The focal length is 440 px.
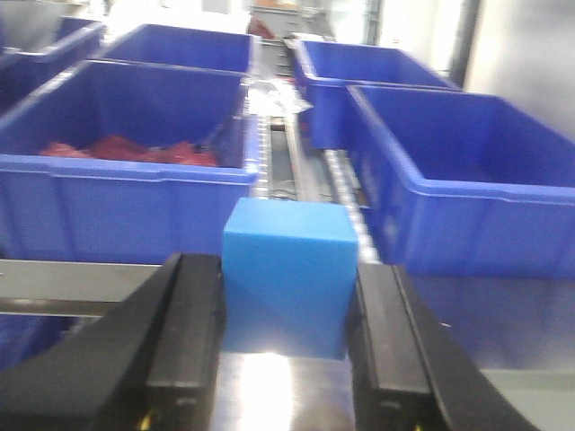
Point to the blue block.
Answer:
(287, 257)

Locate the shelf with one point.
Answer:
(285, 175)

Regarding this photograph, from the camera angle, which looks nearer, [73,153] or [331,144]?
[73,153]

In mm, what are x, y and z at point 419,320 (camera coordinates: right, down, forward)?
(30, 27, 96)

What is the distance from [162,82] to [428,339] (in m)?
0.927

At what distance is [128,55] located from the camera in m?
1.151

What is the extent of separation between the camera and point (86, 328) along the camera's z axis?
8.3 centimetres

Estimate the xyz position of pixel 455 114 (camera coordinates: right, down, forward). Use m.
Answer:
(0.398, -0.177, 1.004)

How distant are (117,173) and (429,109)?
2.398 ft

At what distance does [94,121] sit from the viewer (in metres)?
0.907

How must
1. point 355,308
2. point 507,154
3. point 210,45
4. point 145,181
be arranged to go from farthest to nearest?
point 210,45, point 507,154, point 145,181, point 355,308

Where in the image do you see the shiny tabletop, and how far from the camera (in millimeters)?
[513, 310], 574 millimeters

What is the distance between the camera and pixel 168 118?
0.961 meters

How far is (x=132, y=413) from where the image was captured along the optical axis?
0.074 m

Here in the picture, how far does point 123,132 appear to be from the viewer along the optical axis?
96.0 cm

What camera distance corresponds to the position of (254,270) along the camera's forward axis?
0.114 meters

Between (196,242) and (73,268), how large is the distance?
0.165m

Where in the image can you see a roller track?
[351,202]

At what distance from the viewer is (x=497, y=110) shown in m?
0.961

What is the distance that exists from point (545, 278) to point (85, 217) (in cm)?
64.7

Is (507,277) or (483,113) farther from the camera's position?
(483,113)
